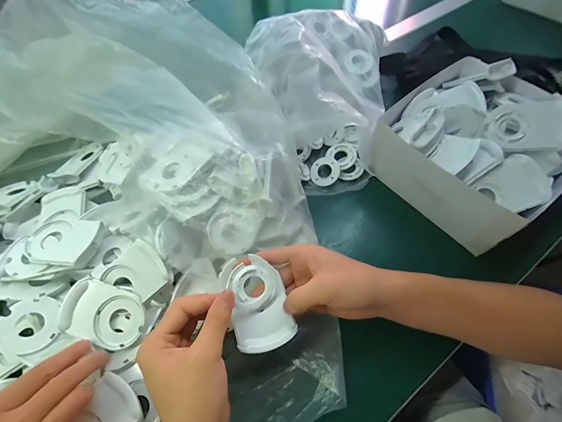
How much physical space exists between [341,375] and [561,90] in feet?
1.870

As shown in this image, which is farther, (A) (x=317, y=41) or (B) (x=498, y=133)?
(A) (x=317, y=41)

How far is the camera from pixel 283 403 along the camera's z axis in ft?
0.952

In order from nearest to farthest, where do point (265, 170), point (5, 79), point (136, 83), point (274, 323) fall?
point (274, 323) → point (265, 170) → point (136, 83) → point (5, 79)

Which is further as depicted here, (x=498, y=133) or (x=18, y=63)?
(x=18, y=63)

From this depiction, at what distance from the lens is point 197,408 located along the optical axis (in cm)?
20.6

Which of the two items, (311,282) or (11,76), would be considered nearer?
(311,282)

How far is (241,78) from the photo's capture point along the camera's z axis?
1.332 ft

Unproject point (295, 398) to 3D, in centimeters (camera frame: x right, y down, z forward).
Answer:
(1.5, 19.0, 29.0)

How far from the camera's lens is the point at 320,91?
392 mm

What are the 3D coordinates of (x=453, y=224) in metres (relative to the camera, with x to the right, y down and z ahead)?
(0.218, 0.017, 0.360)

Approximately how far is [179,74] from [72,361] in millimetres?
396

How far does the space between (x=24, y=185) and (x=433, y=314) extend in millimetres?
575

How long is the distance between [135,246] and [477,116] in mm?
427

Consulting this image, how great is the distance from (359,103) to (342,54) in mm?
117

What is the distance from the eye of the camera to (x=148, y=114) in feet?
1.125

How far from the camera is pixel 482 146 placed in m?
0.344

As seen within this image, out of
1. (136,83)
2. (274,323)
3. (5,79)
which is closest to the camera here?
(274,323)

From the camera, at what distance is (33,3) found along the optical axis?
0.499m

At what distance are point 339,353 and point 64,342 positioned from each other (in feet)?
0.929

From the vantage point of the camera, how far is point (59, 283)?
32.8 cm

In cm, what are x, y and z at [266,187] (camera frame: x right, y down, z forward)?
(-1.7, -2.7, 32.4)

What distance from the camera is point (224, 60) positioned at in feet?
1.341
